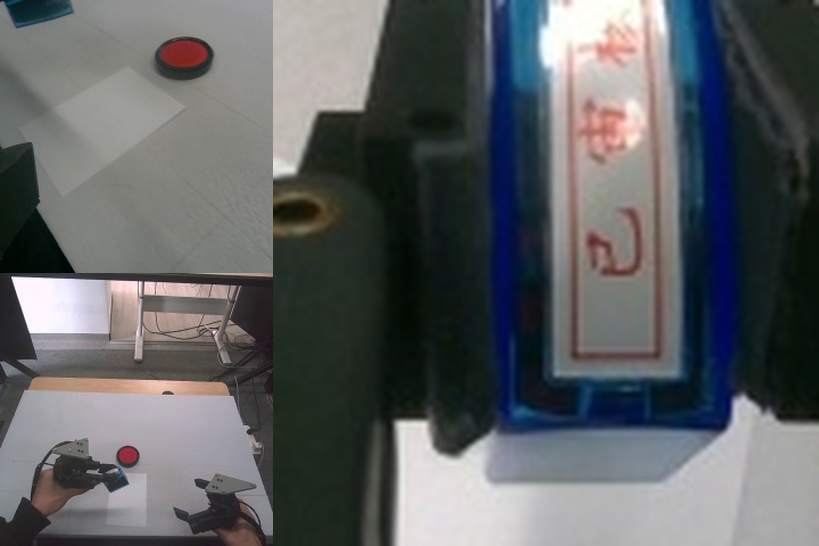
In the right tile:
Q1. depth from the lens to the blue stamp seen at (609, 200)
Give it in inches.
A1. In this image, the depth of the blue stamp seen at (609, 200) is roughly 3.8 in.

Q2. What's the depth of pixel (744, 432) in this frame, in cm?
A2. From where the picture was taken, pixel (744, 432) is about 26.2 cm away.

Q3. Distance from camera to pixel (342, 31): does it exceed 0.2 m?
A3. Yes.

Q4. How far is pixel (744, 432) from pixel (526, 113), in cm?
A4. Measured in 3D, the distance from pixel (744, 432) to pixel (526, 113) is 18.0 cm.

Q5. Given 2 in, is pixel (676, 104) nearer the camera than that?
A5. No.

